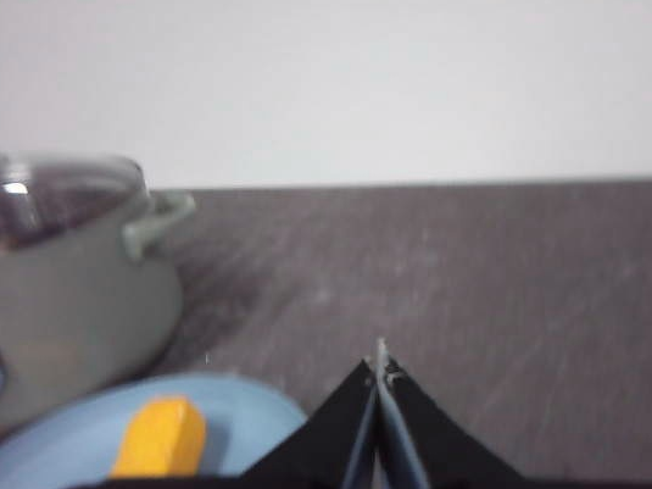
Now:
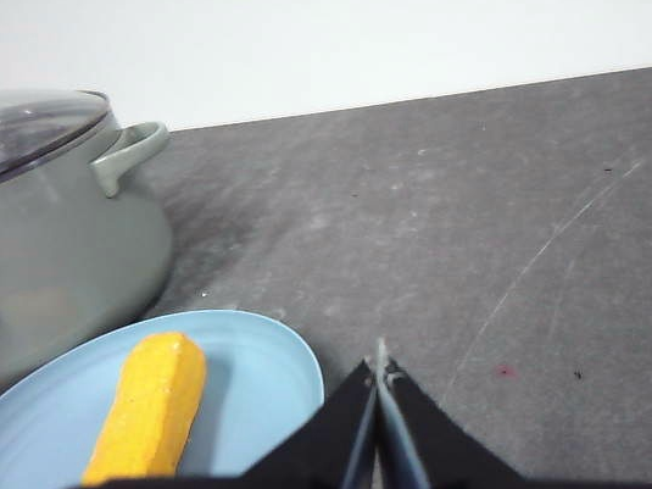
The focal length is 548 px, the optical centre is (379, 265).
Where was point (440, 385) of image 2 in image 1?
hidden
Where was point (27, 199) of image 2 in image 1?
[59, 256]
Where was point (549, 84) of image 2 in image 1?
[549, 184]
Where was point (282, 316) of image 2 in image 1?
[282, 387]
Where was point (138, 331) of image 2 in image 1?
[143, 391]
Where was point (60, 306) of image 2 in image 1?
[72, 360]
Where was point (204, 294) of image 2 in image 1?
[207, 359]
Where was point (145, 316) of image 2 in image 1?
[149, 374]
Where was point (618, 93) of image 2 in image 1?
[613, 199]
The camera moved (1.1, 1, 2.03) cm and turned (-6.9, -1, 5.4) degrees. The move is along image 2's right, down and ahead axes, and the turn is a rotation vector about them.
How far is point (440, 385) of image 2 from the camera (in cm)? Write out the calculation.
Same point in image 1: hidden, so can't triangulate
Depth ≈ 29.9 cm
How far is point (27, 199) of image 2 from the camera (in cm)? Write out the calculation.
Same point in image 1: (59, 256)
Lens distortion: small
With the camera's turn undone = (59, 256) rotated by (6.9, 1, -5.4) degrees = (67, 220)
Shift in x = 67 − 27 = 40 px
Pixels from centre = 67 − 379 = -312 px
Depth = (focal length × move right − pixels from centre × move ahead) ÷ shift = (548 × 1.1 − (-312) × 2.03) ÷ 40 = (602.8 − (-633.36)) ÷ 40 = 1236.16 ÷ 40 = 30.9 cm
